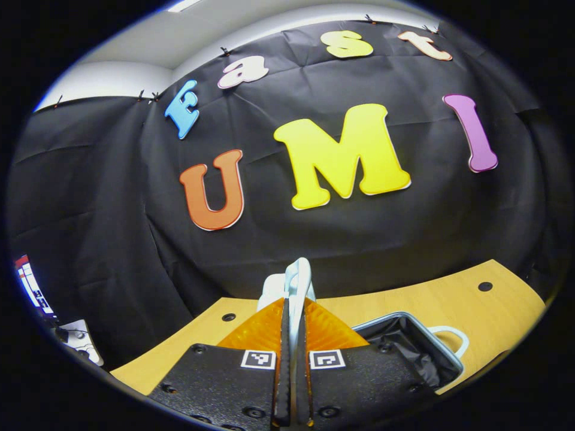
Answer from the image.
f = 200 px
| depth at pixel column 179, row 194 | 670 mm. |
| pixel column 267, row 275 depth (from camera) | 585 mm. |
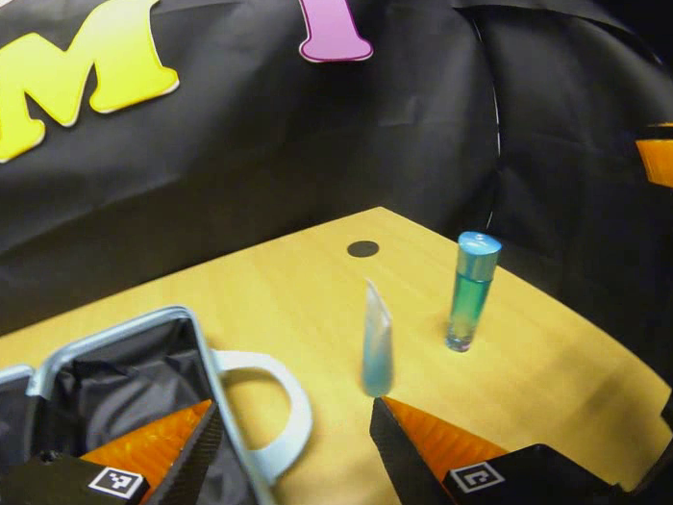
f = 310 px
| depth at the teal bottle at column 471, row 292 | 239 mm. |
| pixel column 177, row 141 depth (from camera) | 387 mm. |
